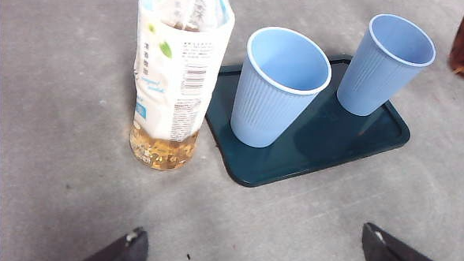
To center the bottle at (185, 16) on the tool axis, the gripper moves four centimetres left and seven centimetres up.
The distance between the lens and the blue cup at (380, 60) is thirty-nine centimetres.
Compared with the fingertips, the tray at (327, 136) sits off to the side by nine centimetres right.
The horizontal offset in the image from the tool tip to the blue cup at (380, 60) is fourteen centimetres right.
